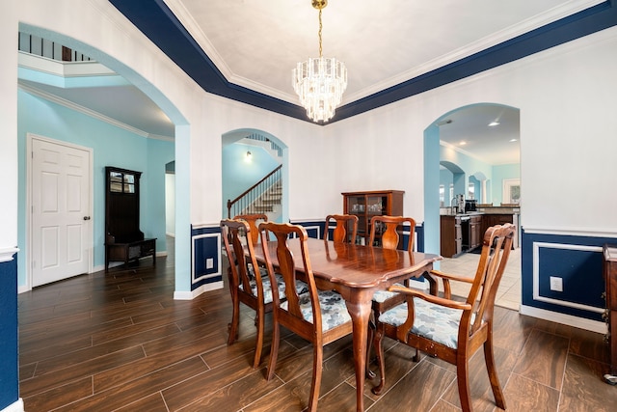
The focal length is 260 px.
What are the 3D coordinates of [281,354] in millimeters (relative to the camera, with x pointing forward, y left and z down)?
(1958, 200, 1120)

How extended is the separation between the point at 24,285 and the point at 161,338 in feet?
8.60

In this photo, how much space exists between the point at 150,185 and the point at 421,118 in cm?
526

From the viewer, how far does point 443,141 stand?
670cm

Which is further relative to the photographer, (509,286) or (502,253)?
(509,286)

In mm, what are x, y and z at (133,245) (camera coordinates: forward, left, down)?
(4543, 3062, 692)

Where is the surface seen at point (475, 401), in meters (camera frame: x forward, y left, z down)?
(1.48, -0.95, 1.12)

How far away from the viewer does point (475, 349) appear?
133cm

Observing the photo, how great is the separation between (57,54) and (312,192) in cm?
434

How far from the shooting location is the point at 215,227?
358cm

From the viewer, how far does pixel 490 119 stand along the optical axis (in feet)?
16.5

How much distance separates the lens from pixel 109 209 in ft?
14.7

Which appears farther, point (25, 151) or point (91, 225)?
point (91, 225)

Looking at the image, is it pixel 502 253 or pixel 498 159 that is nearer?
pixel 502 253

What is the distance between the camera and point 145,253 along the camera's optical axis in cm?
480

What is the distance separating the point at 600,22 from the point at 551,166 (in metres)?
1.22

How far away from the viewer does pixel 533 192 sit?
2.62 m

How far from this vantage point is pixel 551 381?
1642 millimetres

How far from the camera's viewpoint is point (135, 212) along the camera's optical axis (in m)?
5.00

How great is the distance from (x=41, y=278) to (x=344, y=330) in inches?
173

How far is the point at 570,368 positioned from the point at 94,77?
555 centimetres

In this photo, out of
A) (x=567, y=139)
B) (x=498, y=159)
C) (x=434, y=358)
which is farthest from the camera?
(x=498, y=159)

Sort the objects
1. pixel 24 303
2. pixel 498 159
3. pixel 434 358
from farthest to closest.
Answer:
pixel 498 159 > pixel 24 303 > pixel 434 358
